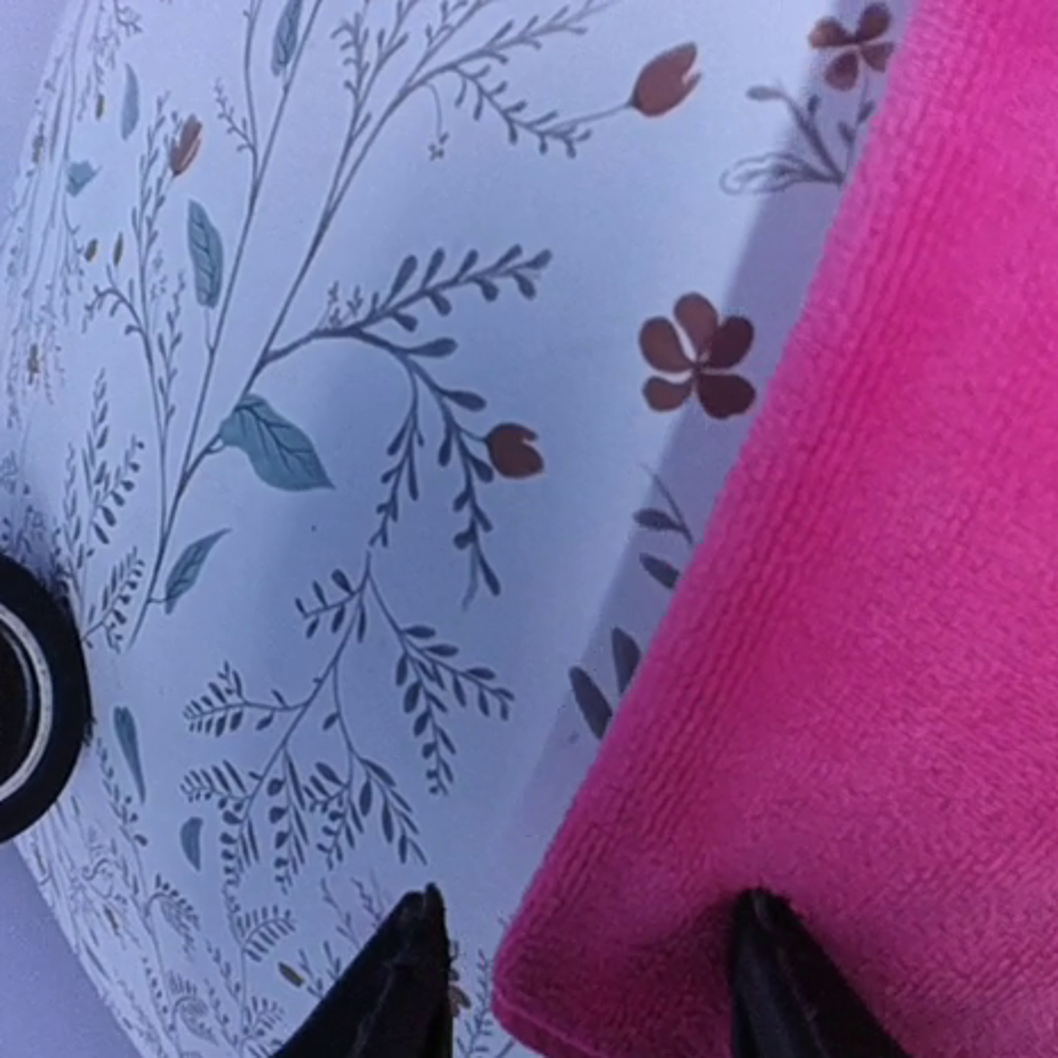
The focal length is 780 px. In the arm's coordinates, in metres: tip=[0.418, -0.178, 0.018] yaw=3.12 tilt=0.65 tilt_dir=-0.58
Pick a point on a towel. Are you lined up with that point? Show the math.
Towel: pixel (974, 692)
Going straight down, the gripper lands at: (605, 914)
Offset right in the image: about 0.042 m
Offset up in the image: about 0.037 m
Image right, in the arm's axes = (cos(yaw), sin(yaw)) = (cos(3.12), sin(3.12)) = (-1.000, 0.022)
Image up, in the arm's axes = (-sin(yaw), cos(yaw)) = (-0.022, -1.000)
Move = offset right * image right + offset up * image up = 0.042 * (-1.000, 0.022) + 0.037 * (-0.022, -1.000) = (-0.043, -0.036) m
New position = tip + move = (0.418, -0.178) + (-0.043, -0.036) = (0.375, -0.214) m
Distance to move = sqrt((-0.043)^2 + (-0.036)^2) = 0.056 m
Lined up (within 0.02 m)? 0.056 >= 0.02, so no
